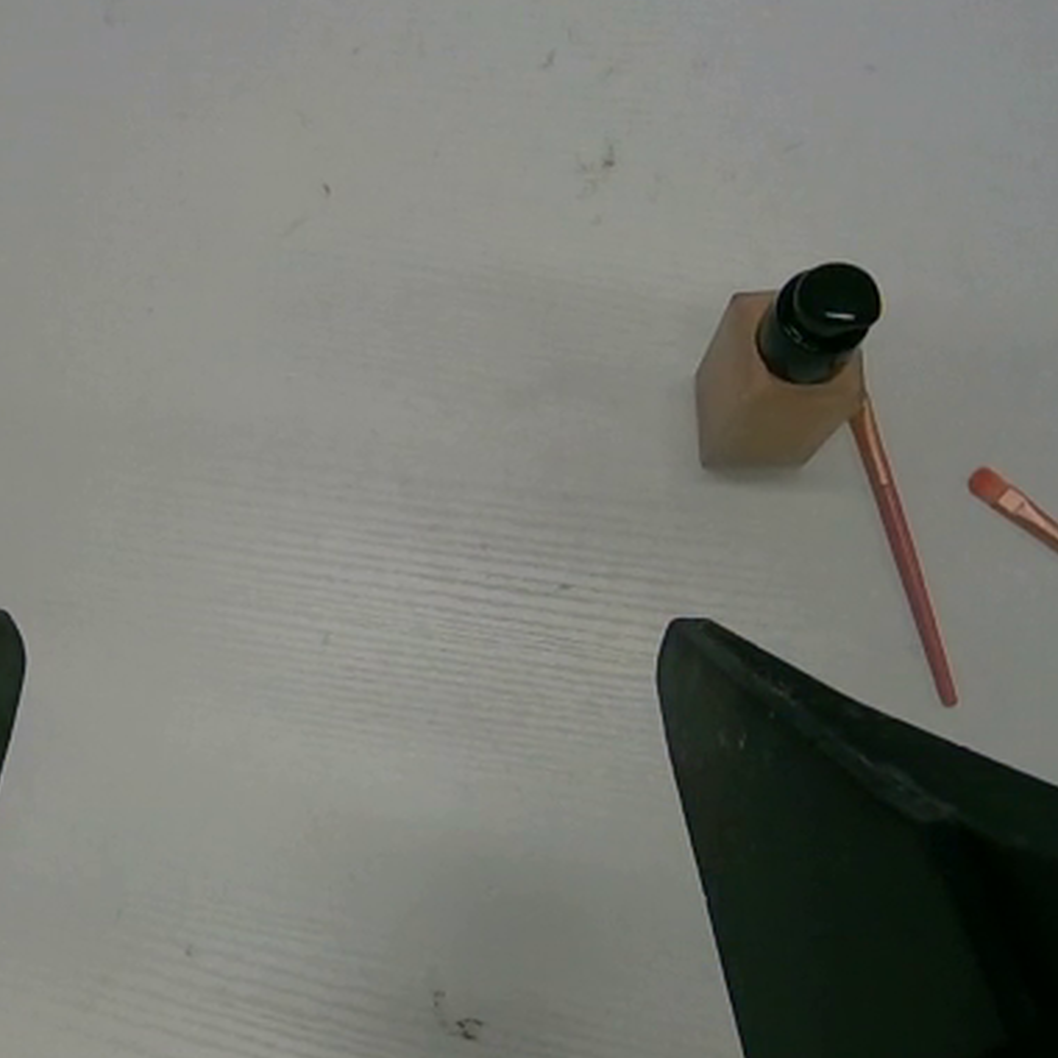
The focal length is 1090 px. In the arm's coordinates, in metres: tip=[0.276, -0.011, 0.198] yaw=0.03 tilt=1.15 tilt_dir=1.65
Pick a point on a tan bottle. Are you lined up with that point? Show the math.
Tan bottle: at (783, 382)
Where the gripper would land if it went straight down: (422, 730)
Gap right in the image ≈ 0.094 m
Gap up in the image ≈ 0.080 m
Image right, in the arm's axes = (cos(yaw), sin(yaw)) = (cos(0.03), sin(0.03)) = (1.000, 0.030)
Image up, in the arm's axes = (-sin(yaw), cos(yaw)) = (-0.030, 1.000)
Move = gap right × image right + gap up × image up = 0.094 × (1.000, 0.030) + 0.080 × (-0.030, 1.000) = (0.092, 0.083) m
Goal = tip + move = (0.276, -0.011) + (0.092, 0.083) = (0.368, 0.072) m
Length of the move = √(0.092² + 0.083²) = 0.124 m
Lined up (within 0.02 m)? 0.124 ≥ 0.02, so no
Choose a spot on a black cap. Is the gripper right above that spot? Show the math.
Black cap: at (819, 316)
Where the gripper would land if it went straight down: (422, 730)
Gap right in the image ≈ 0.097 m
Gap up in the image ≈ 0.086 m
Image right, in the arm's axes = (cos(yaw), sin(yaw)) = (cos(0.03), sin(0.03)) = (1.000, 0.030)
Image up, in the arm's axes = (-sin(yaw), cos(yaw)) = (-0.030, 1.000)
Move = gap right × image right + gap up × image up = 0.097 × (1.000, 0.030) + 0.086 × (-0.030, 1.000) = (0.094, 0.089) m
Goal = tip + move = (0.276, -0.011) + (0.094, 0.089) = (0.370, 0.078) m
Length of the move = √(0.094² + 0.089²) = 0.129 m
Lined up (within 0.02 m)? 0.129 ≥ 0.02, so no
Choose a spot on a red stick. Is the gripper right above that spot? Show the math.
Red stick: at (936, 650)
Where the gripper would land if it went straight down: (422, 730)
Gap right in the image ≈ 0.150 m
Gap up in the image ≈ 0.023 m
Image right, in the arm's axes = (cos(yaw), sin(yaw)) = (cos(0.03), sin(0.03)) = (1.000, 0.030)
Image up, in the arm's axes = (-sin(yaw), cos(yaw)) = (-0.030, 1.000)
Move = gap right × image right + gap up × image up = 0.150 × (1.000, 0.030) + 0.023 × (-0.030, 1.000) = (0.149, 0.028) m
Goal = tip + move = (0.276, -0.011) + (0.149, 0.028) = (0.425, 0.017) m
Length of the move = √(0.149² + 0.028²) = 0.152 m
Lined up (within 0.02 m)? 0.152 ≥ 0.02, so no
